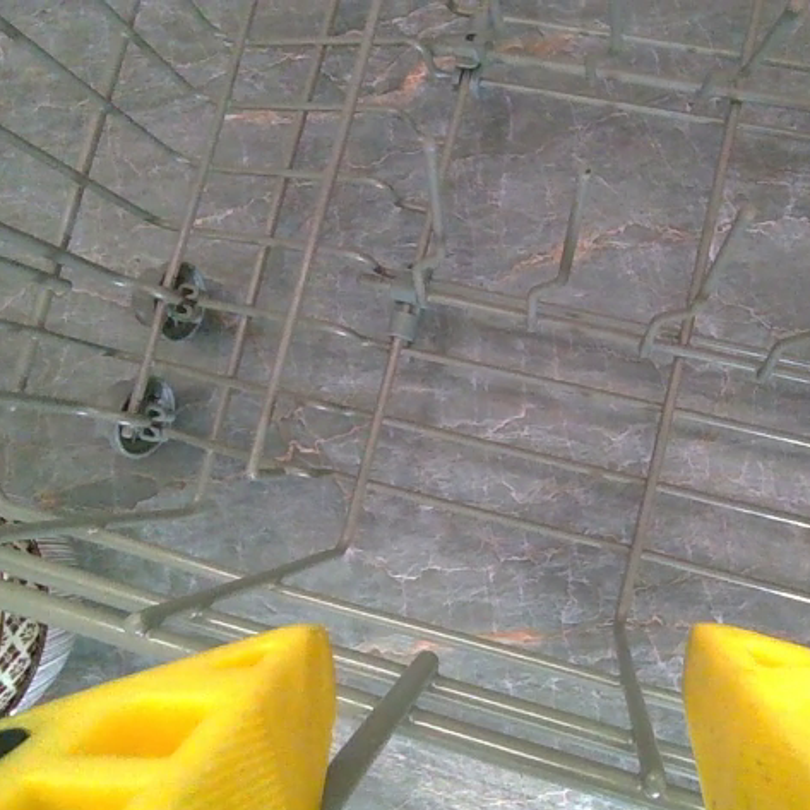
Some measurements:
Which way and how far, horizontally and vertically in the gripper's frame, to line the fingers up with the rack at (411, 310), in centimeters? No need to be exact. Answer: left by 4; down by 2
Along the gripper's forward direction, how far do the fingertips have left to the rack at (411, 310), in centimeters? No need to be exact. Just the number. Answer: 22
